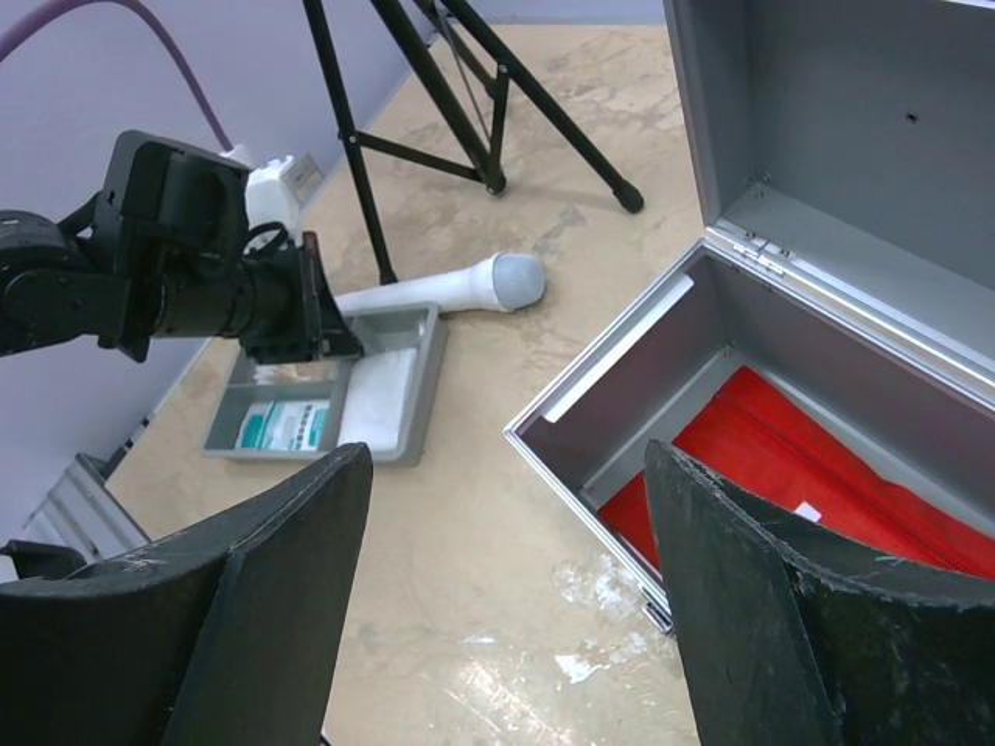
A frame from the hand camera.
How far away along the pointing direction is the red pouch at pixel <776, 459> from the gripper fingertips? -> 11 cm
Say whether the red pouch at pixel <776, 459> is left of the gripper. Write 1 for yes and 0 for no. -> 0
